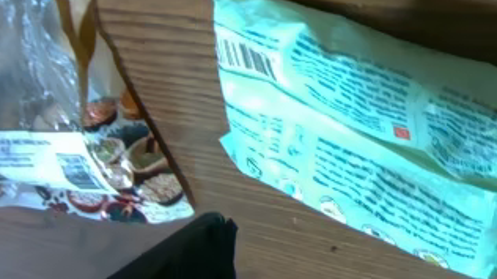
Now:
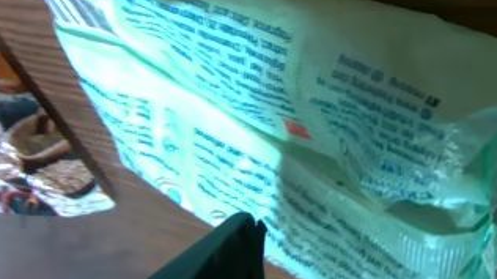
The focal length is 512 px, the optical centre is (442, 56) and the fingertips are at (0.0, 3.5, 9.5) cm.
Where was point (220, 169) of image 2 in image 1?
[336, 164]
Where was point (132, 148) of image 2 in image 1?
[262, 154]
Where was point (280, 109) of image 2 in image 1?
[396, 120]
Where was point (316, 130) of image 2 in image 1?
[417, 133]
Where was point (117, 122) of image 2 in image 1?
[254, 135]
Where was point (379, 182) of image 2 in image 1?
[459, 161]
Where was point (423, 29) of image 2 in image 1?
[486, 71]
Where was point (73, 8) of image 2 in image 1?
[241, 56]
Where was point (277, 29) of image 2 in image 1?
[402, 71]
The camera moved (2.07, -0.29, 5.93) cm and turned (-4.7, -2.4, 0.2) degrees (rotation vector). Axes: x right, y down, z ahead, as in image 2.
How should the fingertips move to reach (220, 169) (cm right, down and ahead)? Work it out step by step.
Match in image 1: (336, 164)
Lens distortion: small
With the camera's turn undone = (336, 164) rotated by (4.7, 2.4, -0.2) degrees = (360, 120)
Shift in x = 360 − 220 = 140 px
Pixels from centre = 360 − 442 = -82 px
Depth = (focal length × move right − pixels from centre × move ahead) ÷ shift = (512 × 2.07 − (-82) × 5.93) ÷ 140 = (1059.84 − (-486.26)) ÷ 140 = 1546.1 ÷ 140 = 11.0 cm
Right of the camera = (x − centre x) × depth ÷ focal length = (220 − 442) × 11.0 ÷ 512 = -4.8 cm
Down from the camera = (y − centre y) × depth ÷ focal length = (169 − 56) × 11.0 ÷ 512 = 2.4 cm
From the fingertips = (right, down, depth) − fingertips = (-4.8, 2.4, 11.0) − (0.0, 3.5, 9.5) = (-4.8, -1.1, 1.5) cm
Between the fingers? no
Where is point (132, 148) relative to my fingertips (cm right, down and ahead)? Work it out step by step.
Match in image 1: (262, 154)
Lens distortion: small
With the camera's turn undone = (262, 154) rotated by (4.7, 2.4, -0.2) degrees = (288, 111)
Shift in x = 288 − 132 = 156 px
Pixels from centre = 288 − 442 = -154 px
Depth = (focal length × move right − pixels from centre × move ahead) ÷ shift = (512 × 2.07 − (-154) × 5.93) ÷ 156 = (1059.84 − (-913.22)) ÷ 156 = 1973.06 ÷ 156 = 12.6 cm
Right of the camera = (x − centre x) × depth ÷ focal length = (132 − 442) × 12.6 ÷ 512 = -7.6 cm
Down from the camera = (y − centre y) × depth ÷ focal length = (148 − 56) × 12.6 ÷ 512 = 2.3 cm
From the fingertips = (right, down, depth) − fingertips = (-7.6, 2.3, 12.6) − (0.0, 3.5, 9.5) = (-7.6, -1.2, 3.1) cm
Between the fingers? no
